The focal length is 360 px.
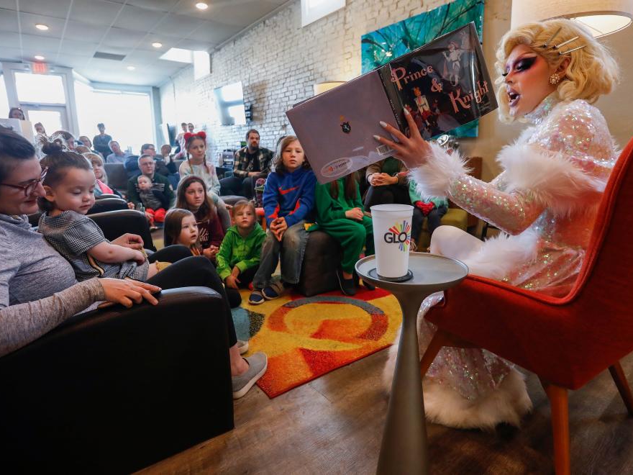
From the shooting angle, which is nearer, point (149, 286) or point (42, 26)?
point (149, 286)

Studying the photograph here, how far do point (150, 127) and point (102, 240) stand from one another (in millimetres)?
12283

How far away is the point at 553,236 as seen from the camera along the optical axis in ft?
3.75

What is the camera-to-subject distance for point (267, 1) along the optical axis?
18.5 ft

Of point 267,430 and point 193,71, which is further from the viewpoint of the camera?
point 193,71

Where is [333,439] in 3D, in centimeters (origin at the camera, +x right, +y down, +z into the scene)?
(6, 69, 123)

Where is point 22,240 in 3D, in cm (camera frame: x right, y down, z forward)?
(-81, 1, 97)

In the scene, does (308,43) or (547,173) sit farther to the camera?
(308,43)

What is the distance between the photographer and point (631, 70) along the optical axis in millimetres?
2726

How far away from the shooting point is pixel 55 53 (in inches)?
312

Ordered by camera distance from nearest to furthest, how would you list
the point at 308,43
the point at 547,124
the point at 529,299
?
the point at 529,299, the point at 547,124, the point at 308,43

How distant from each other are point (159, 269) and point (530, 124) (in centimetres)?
314

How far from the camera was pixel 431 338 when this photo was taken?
51.3 inches

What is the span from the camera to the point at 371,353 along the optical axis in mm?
1753

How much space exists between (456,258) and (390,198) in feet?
7.36

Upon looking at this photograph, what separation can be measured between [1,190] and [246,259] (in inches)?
72.8

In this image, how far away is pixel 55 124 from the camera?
31.7 feet

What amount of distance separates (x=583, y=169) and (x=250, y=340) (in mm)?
1579

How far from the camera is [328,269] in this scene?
2.59 metres

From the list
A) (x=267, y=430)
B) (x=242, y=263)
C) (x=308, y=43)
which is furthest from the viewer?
(x=308, y=43)

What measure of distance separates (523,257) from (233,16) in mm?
6635

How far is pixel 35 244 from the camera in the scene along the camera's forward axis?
1011mm

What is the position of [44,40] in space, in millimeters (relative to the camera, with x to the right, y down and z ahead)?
(-5395, -3906, 7012)
